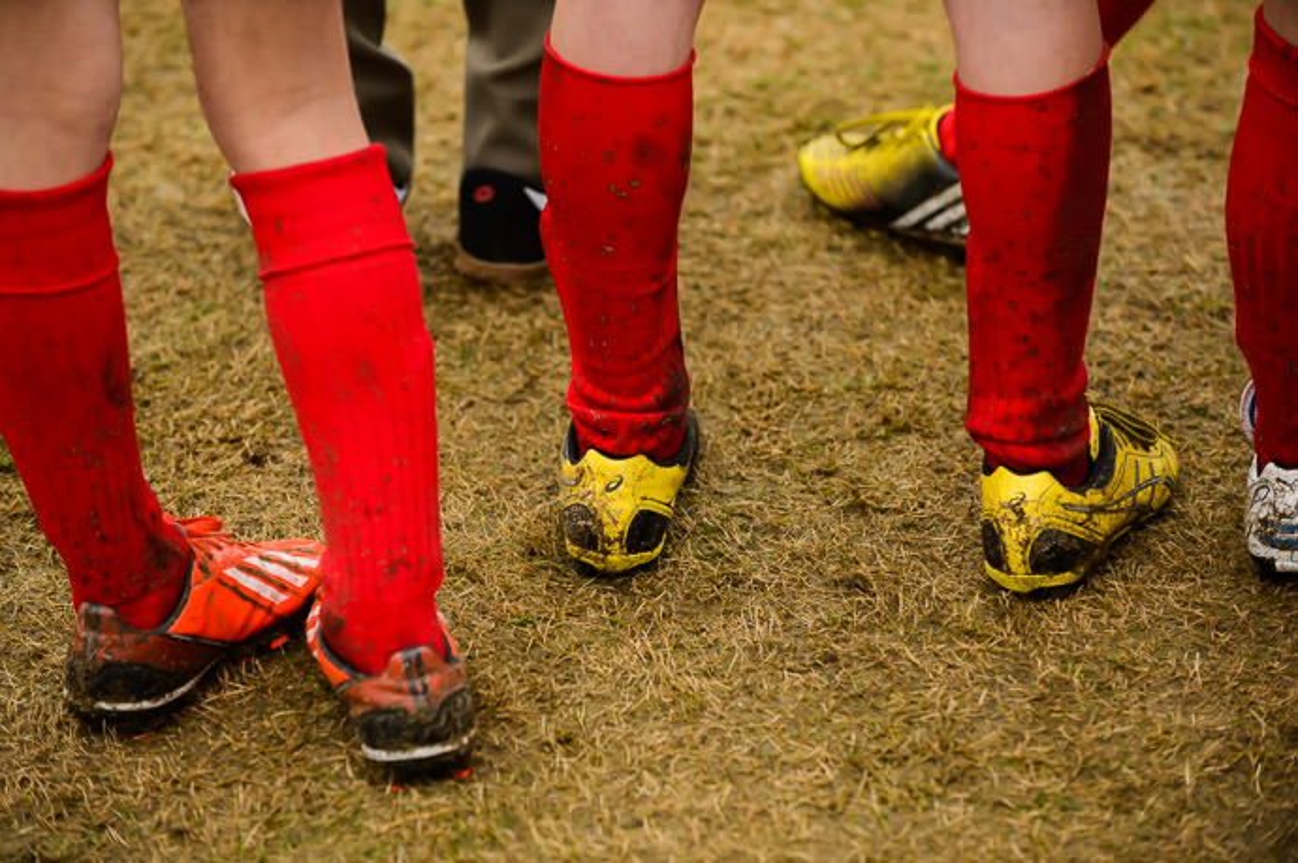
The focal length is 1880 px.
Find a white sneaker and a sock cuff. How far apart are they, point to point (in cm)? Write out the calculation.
White sneaker: at (1268, 504), depth ≈ 137.4 cm
Sock cuff: at (322, 211), depth ≈ 113.6 cm
Gap in the image plane ≈ 67.5 cm
Depth gap = 137.4 − 113.6 = 23.8 cm
Total distance = √(gap in the image plane² + depth gap²) = √(67.5² + 23.8²) = 71.6 cm
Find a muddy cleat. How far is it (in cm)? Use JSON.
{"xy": [196, 625], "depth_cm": 128.3}
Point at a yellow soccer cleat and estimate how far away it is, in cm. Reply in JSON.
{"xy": [1080, 514], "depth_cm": 137.2}
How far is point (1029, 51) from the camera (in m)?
1.244
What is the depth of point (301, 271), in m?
1.136
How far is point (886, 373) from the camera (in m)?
1.669
